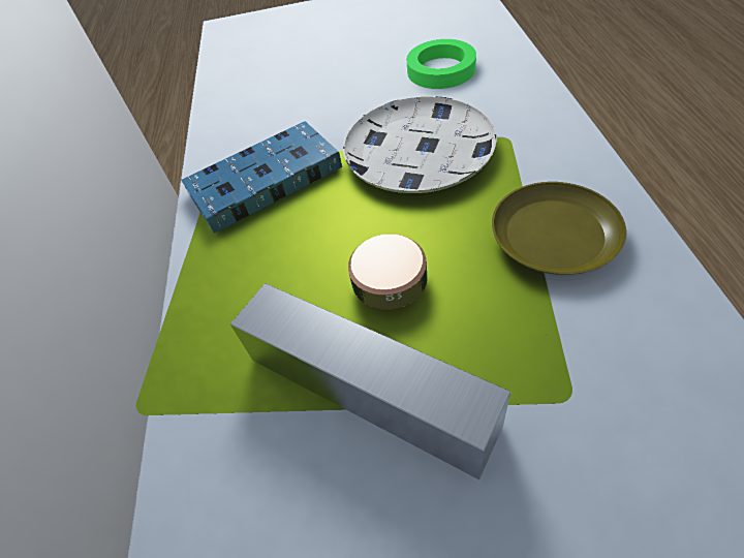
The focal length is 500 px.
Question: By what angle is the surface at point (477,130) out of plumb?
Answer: 65°

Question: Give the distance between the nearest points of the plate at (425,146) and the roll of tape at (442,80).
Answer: 2.1 in

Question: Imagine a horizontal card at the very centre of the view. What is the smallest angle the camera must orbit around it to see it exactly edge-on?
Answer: 51°

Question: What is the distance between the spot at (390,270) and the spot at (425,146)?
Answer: 10.0 in

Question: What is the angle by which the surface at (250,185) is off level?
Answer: 0°

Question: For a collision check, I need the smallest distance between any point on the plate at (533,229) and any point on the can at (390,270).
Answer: 3.3 in

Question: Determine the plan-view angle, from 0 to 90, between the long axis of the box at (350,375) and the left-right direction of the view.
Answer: 31°

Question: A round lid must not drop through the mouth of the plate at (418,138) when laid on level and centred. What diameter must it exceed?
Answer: 8.1 in

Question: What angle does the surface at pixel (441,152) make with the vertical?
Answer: 90°

